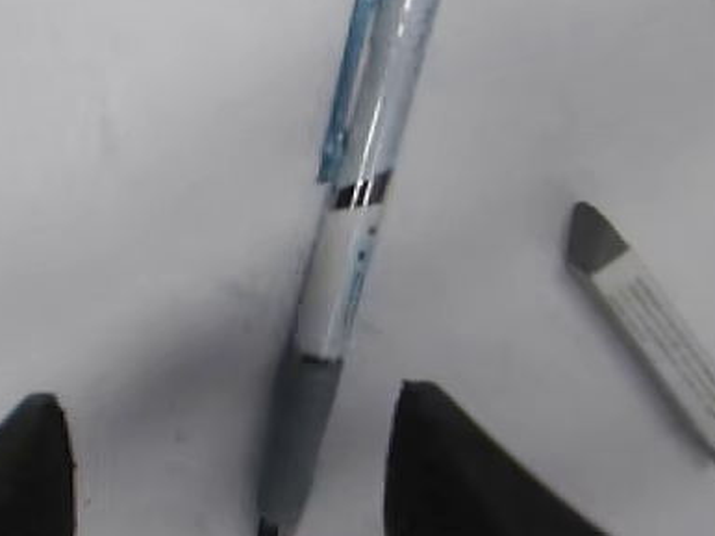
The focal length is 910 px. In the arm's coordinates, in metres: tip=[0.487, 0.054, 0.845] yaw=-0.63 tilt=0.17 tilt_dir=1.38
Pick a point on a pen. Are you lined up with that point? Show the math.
Pen: at (352, 221)
Where the gripper would land: (252, 307)
Error right in the image ≈ 0.019 m
Error up in the image ≈ 0.019 m
Image right, in the arm's axes = (cos(yaw), sin(yaw)) = (cos(-0.63), sin(-0.63)) = (0.808, -0.589)
Image up, in the arm's axes = (-sin(yaw), cos(yaw)) = (0.589, 0.808)
Move = error right × image right + error up × image up = 0.019 × (0.808, -0.589) + 0.019 × (0.589, 0.808) = (0.027, 0.004) m
Target = tip + move = (0.487, 0.054) + (0.027, 0.004) = (0.514, 0.058) m
Distance to move = √(0.027² + 0.004²) = 0.027 m
Lined up (within 0.02 m)? 0.027 ≥ 0.02, so no
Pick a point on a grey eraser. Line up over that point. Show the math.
Grey eraser: at (664, 345)
Where the gripper would land: (252, 307)
Error right in the image ≈ 0.081 m
Error up in the image ≈ -0.006 m
Image right, in the arm's axes = (cos(yaw), sin(yaw)) = (cos(-0.63), sin(-0.63)) = (0.808, -0.589)
Image up, in the arm's axes = (-sin(yaw), cos(yaw)) = (0.589, 0.808)
Move = error right × image right + error up × image up = 0.081 × (0.808, -0.589) + (-0.006) × (0.589, 0.808) = (0.062, -0.053) m
Target = tip + move = (0.487, 0.054) + (0.062, -0.053) = (0.549, 0.001) m
Distance to move = √(0.062² + (-0.053)²) = 0.082 m
Lined up already (within 0.02 m)? 0.082 ≥ 0.02, so no
